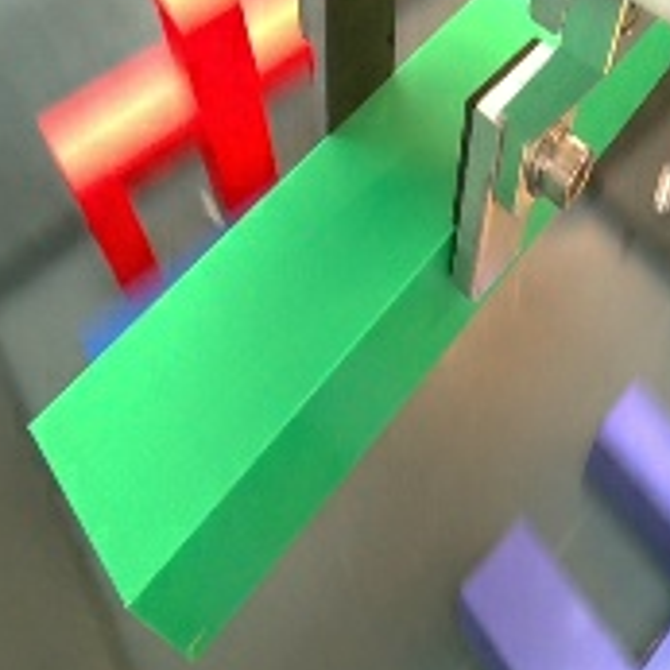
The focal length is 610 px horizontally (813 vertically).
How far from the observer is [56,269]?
13.14 inches

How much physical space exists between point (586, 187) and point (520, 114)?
219mm

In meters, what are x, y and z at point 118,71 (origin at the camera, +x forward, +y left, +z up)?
(0.342, 0.120, 0.110)

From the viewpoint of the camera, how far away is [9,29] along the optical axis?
12.58 inches

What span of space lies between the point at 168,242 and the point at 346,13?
0.21m

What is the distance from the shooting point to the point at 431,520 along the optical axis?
0.25 m

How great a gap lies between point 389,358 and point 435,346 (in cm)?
2.1

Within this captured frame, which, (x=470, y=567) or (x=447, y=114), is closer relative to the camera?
(x=447, y=114)

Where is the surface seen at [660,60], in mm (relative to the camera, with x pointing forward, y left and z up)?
(200, -112, 71)

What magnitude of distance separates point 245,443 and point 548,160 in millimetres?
74

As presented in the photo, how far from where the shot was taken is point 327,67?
15.0 cm

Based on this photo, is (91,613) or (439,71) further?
(91,613)

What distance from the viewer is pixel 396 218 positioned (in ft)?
0.48

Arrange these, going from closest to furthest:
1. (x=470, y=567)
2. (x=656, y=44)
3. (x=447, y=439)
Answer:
1. (x=656, y=44)
2. (x=470, y=567)
3. (x=447, y=439)

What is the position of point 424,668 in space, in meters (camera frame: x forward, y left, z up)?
(0.227, -0.034, -0.094)

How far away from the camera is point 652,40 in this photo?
0.18 meters

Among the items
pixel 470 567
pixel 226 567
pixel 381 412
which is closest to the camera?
pixel 226 567

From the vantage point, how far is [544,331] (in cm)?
28.3

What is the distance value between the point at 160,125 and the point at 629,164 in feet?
0.78

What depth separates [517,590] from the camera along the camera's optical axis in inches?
8.10

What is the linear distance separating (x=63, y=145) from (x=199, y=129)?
59 millimetres

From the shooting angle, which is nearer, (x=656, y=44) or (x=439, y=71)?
(x=439, y=71)

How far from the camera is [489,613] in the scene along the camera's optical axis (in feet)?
0.67
